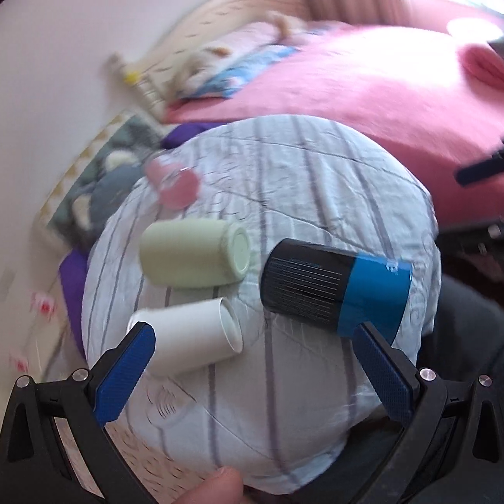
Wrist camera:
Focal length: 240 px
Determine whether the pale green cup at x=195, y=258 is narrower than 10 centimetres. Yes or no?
yes
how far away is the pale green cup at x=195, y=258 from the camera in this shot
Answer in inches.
8.8 inches
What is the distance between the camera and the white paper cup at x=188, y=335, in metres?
0.187 metres
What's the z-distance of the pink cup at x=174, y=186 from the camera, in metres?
0.328 metres
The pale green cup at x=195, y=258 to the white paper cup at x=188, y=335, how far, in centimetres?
7.4 centimetres
